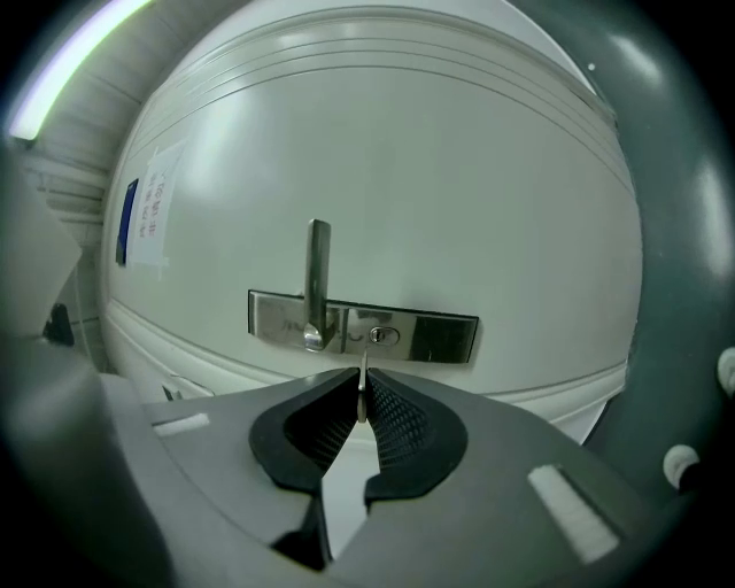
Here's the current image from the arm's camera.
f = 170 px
the spot at 383,411/the spot at 240,194 closer to camera: The spot at 383,411
farther of the spot at 450,144 and the spot at 335,449: The spot at 450,144
estimated 3D distance, the spot at 450,144 to the spot at 240,194: 322mm
direct distance the spot at 393,241–the spot at 335,449: 208mm
